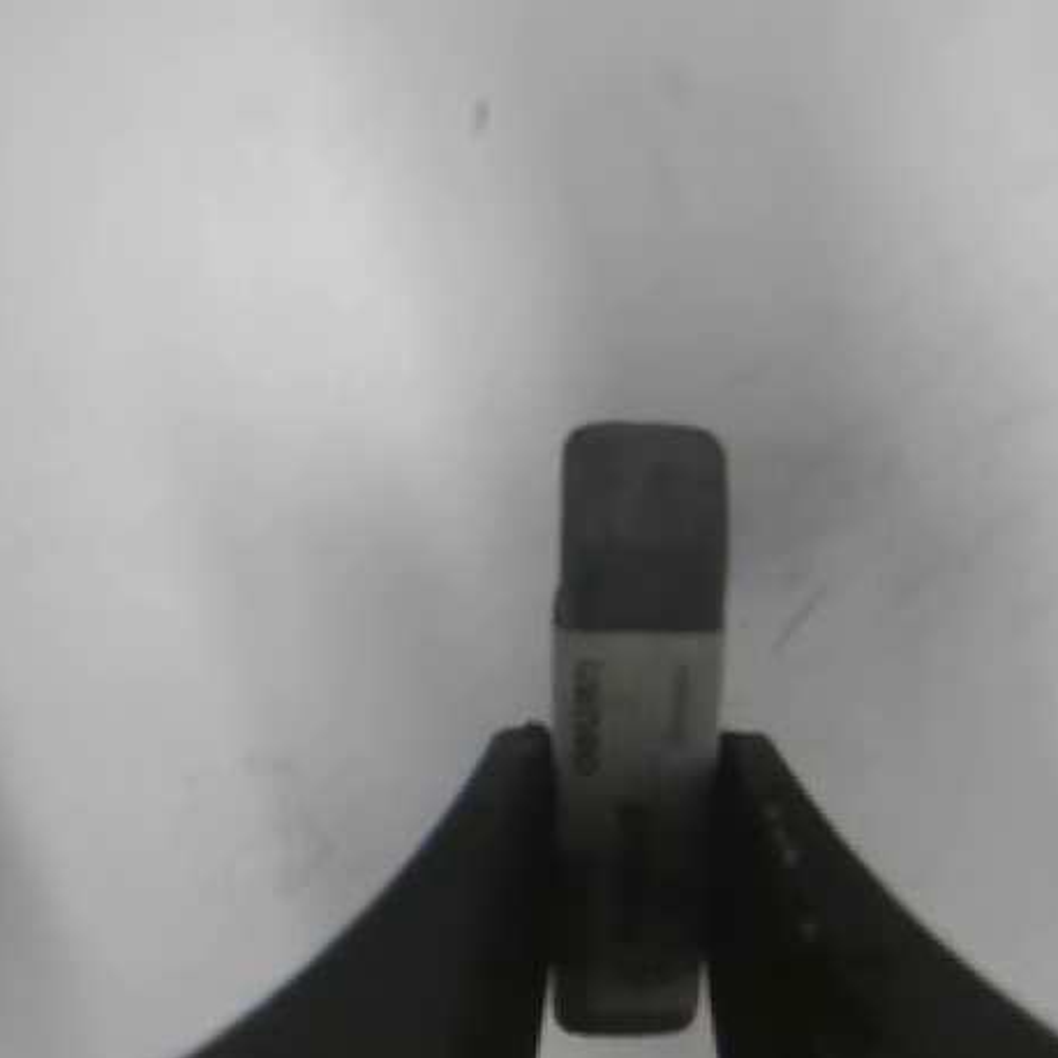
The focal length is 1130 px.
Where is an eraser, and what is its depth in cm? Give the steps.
Pixel: (645, 532)
Opposite edges: (616, 1034), (650, 423)
Span in pixels = √((650 - 616)² + (1034 - 423)²) = 612 px
True span ≈ 6.1 cm
Depth = focal length × true span / span in pixels = 1130 × 6.1 / 612 = 11.3 cm
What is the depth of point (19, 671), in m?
0.192
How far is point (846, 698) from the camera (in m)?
0.207
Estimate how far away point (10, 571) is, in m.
0.189
